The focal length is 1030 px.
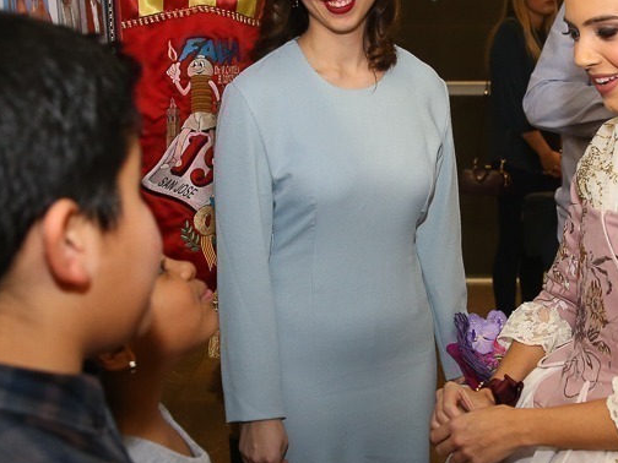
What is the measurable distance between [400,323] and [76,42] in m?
1.38

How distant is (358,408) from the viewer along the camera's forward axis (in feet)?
6.84

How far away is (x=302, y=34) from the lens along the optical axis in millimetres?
2165

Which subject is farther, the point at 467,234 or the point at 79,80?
the point at 467,234

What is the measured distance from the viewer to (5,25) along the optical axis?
0.78 m

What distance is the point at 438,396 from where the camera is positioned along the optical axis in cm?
182

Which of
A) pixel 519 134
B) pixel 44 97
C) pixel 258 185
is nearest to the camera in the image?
pixel 44 97

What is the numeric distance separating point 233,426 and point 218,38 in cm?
105

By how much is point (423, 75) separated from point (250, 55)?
0.37 m

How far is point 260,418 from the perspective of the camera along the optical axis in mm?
2037

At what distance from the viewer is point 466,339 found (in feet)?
6.42

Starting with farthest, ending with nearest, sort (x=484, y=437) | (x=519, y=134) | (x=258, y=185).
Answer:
(x=519, y=134), (x=258, y=185), (x=484, y=437)

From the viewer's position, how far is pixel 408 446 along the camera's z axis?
2.16 metres

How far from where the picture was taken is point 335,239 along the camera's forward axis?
79.5 inches

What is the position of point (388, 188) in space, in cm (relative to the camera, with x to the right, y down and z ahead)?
(16, -9, 203)

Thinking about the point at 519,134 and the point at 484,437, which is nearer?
the point at 484,437

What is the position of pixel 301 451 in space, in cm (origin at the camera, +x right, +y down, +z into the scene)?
(-1, 44, 209)

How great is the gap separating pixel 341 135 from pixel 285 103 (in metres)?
0.12

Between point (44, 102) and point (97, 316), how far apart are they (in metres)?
0.17

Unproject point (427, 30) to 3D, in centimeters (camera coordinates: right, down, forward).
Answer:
(66, -112, 571)

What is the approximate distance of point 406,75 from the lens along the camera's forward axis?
2168 millimetres

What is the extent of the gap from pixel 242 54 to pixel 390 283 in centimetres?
113

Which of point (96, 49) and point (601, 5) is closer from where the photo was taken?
point (96, 49)
